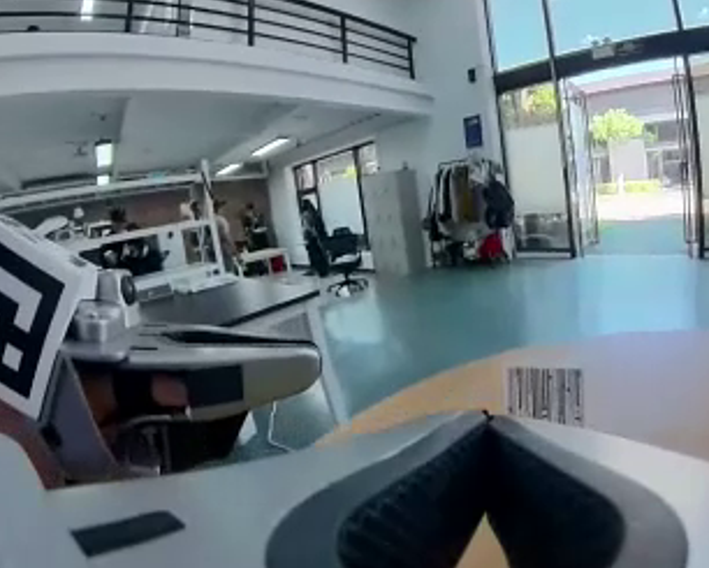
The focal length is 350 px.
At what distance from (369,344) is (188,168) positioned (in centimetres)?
568.7

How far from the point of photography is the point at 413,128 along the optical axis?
4841 mm

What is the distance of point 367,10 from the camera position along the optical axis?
3.985 m

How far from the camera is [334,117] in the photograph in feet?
16.531

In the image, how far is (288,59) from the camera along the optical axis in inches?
127.35

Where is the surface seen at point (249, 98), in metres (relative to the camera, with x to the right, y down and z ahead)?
(-1.103, -1.712, 3.236)

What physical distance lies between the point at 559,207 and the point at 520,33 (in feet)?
7.770

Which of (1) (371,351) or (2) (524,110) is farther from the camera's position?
(2) (524,110)

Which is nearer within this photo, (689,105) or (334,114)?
(689,105)

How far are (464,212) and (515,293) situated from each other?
1479mm

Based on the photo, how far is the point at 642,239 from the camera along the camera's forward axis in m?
3.090

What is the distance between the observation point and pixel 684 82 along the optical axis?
2.104 metres

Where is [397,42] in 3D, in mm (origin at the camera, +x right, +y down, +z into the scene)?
(378, -3358, 4286)

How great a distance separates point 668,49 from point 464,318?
3.594 metres

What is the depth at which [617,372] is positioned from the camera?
1.397 feet

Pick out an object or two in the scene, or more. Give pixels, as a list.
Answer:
- white card (547, 395)

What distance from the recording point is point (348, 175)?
6.287 m

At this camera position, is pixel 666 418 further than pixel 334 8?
No
